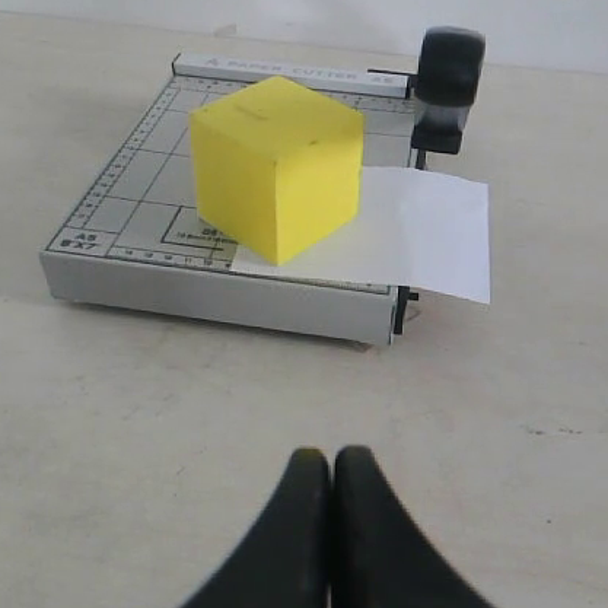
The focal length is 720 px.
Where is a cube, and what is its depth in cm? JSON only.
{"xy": [276, 147], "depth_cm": 32.2}
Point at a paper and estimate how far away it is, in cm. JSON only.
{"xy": [419, 228], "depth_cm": 38.1}
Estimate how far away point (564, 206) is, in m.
0.47
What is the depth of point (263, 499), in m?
0.30
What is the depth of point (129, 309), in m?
0.38
